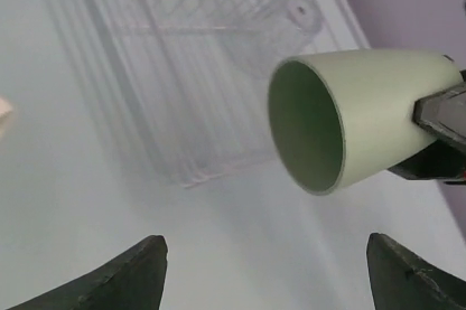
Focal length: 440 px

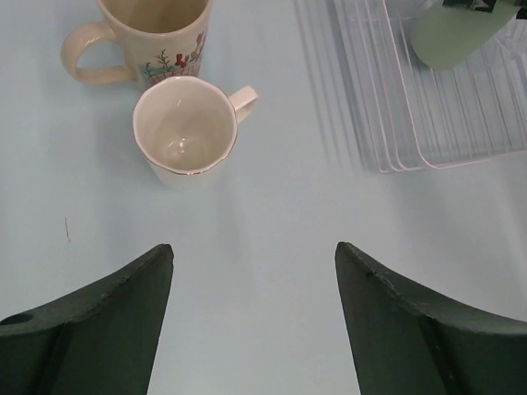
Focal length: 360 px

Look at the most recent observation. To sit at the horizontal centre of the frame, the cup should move right.
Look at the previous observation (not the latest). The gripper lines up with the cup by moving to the right.
